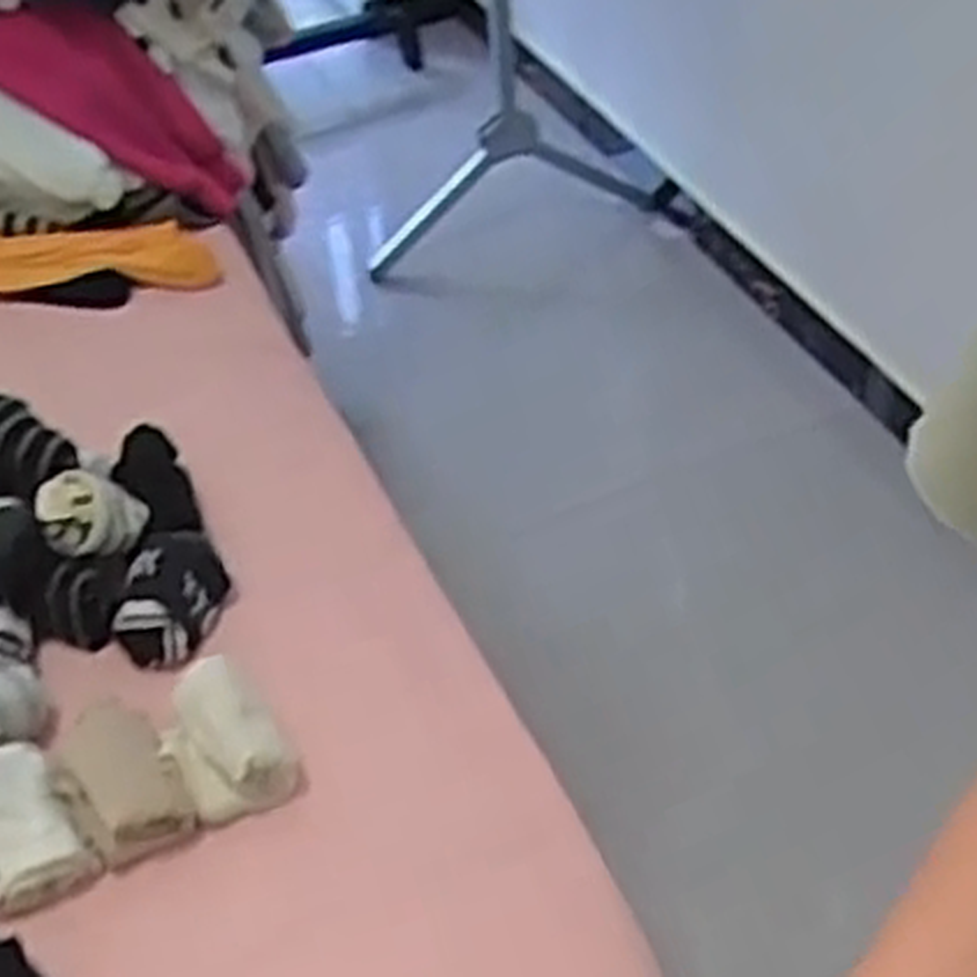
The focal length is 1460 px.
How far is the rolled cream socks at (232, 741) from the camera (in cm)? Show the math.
Opposite edges: (186, 666), (263, 811)
True size ≈ 10.2 cm
Apparent size = sqrt((263 - 186)^2 + (811 - 666)^2) = 164 px
Depth = focal length * true size / apparent size = 1460 * 10.2 / 164 = 90.8 cm
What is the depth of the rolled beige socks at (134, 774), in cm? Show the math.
Opposite edges: (84, 709), (156, 853)
True size ≈ 9.7 cm
Apparent size = sqrt((156 - 84)^2 + (853 - 709)^2) = 161 px
Depth = focal length * true size / apparent size = 1460 * 9.7 / 161 = 88.0 cm
